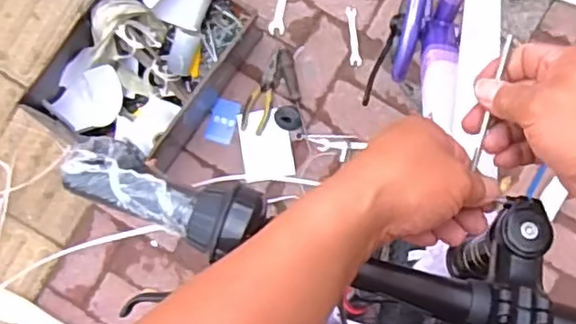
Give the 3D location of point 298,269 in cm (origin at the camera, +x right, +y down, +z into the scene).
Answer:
(0.5, 5.8, 34.3)

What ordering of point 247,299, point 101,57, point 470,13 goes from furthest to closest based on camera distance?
1. point 101,57
2. point 470,13
3. point 247,299

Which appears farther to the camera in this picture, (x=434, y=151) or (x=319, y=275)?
(x=434, y=151)

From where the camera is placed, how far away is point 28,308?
4.353 ft

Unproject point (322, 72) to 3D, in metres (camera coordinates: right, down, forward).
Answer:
(0.072, -0.186, 1.304)

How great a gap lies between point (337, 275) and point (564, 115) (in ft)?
0.559

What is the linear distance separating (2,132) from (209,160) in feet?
1.482

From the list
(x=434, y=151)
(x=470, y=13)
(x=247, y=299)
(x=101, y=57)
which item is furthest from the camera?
(x=101, y=57)

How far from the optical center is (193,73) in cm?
127.9

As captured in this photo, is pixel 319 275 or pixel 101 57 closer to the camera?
pixel 319 275

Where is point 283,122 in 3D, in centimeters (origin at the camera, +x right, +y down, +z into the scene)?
(-0.9, -8.2, 130.6)

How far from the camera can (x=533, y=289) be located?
1.370 ft

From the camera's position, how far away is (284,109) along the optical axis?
4.282 ft

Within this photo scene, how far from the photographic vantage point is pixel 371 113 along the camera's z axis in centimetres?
128.6

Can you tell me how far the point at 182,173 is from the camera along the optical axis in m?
1.305

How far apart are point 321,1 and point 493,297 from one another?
0.996 m

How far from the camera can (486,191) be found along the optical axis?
0.436m

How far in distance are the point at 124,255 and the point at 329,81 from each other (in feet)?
1.825

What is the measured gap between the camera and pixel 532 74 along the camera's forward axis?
0.445 meters

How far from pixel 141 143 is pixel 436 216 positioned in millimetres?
919

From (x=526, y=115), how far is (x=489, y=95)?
1.71 inches

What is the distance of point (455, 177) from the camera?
39.0 cm
